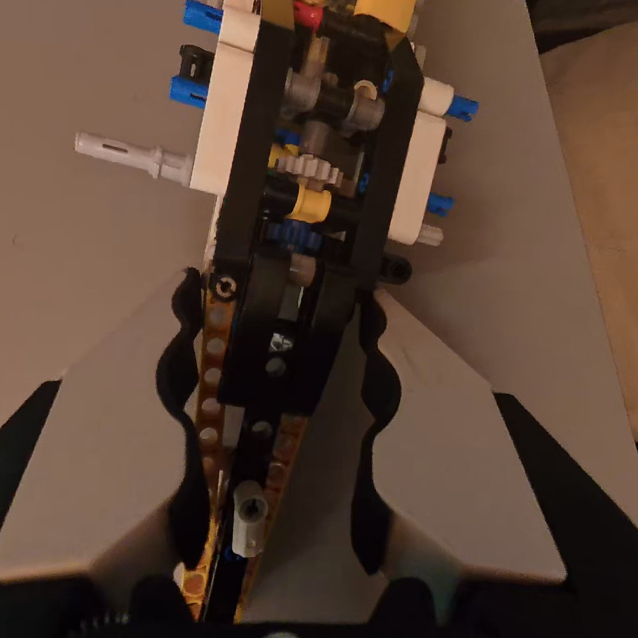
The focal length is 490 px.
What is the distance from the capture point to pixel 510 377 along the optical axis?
168 mm

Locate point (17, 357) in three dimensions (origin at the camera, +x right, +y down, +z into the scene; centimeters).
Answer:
(-10.1, 1.3, 15.6)

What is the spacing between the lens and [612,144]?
0.23m

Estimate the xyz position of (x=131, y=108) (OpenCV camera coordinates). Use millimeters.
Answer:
(-68, -75, 171)

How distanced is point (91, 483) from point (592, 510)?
7.4 cm

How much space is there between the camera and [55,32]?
17.3cm

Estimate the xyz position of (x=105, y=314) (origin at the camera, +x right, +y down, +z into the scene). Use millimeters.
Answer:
(-73, -1, 160)

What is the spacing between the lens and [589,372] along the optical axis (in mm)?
171

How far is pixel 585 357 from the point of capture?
17.1cm

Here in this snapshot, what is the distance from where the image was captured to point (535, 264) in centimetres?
17.5

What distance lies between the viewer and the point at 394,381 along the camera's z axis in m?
0.10

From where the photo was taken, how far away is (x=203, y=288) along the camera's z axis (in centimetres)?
12.7

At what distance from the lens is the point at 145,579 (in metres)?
0.06
